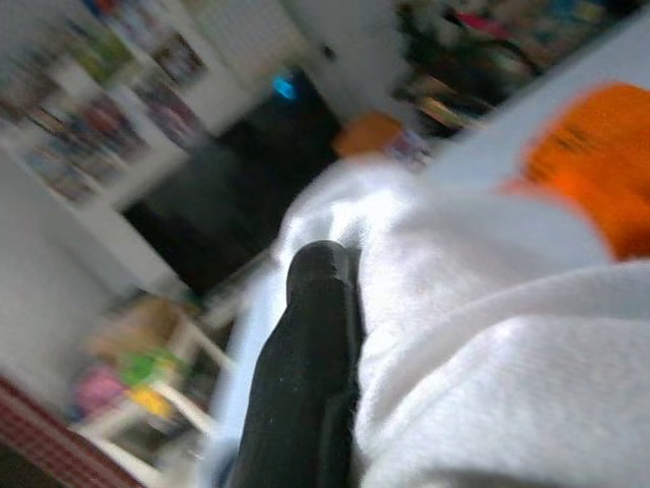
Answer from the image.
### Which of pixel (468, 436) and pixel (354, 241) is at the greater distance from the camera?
Pixel (354, 241)

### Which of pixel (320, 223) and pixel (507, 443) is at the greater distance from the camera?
Pixel (320, 223)

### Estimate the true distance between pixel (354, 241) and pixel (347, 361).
0.040 m

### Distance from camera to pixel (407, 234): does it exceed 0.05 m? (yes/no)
Yes

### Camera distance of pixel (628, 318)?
0.062 m

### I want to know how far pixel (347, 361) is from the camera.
0.066 m

